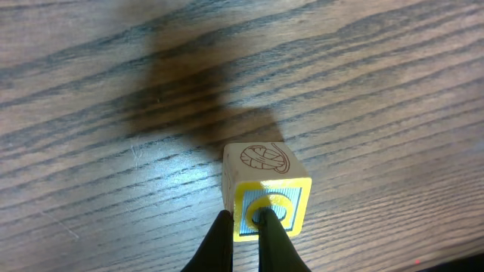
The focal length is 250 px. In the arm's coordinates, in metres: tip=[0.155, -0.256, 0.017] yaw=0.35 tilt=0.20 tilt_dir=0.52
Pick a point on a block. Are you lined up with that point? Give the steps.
Block: at (266, 180)
Where the gripper would land: (240, 223)
Error right in the picture ≈ 0.009 m
Error up in the picture ≈ 0.020 m
Picture right, in the arm's axes = (cos(yaw), sin(yaw)) = (cos(0.35), sin(0.35)) = (0.939, 0.343)
Picture up, in the arm's axes = (-sin(yaw), cos(yaw)) = (-0.343, 0.939)
Move = error right × picture right + error up × picture up = 0.009 × (0.939, 0.343) + 0.020 × (-0.343, 0.939) = (0.002, 0.022) m
New position = tip + move = (0.155, -0.256) + (0.002, 0.022) = (0.157, -0.234) m
Distance to move = √(0.002² + 0.022²) = 0.022 m
Lined up (within 0.02 m)? 0.022 ≥ 0.02, so no
